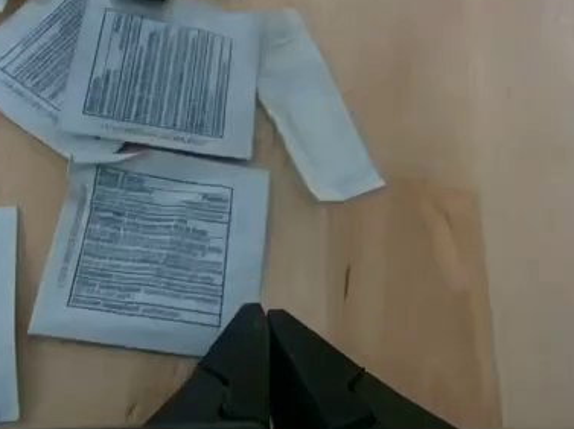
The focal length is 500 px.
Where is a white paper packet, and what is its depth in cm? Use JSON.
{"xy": [153, 274], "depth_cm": 11.4}
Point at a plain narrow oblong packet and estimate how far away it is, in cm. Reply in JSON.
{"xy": [302, 101], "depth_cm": 13.8}
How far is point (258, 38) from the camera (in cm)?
14.4
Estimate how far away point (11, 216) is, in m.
0.115
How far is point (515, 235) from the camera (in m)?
0.132
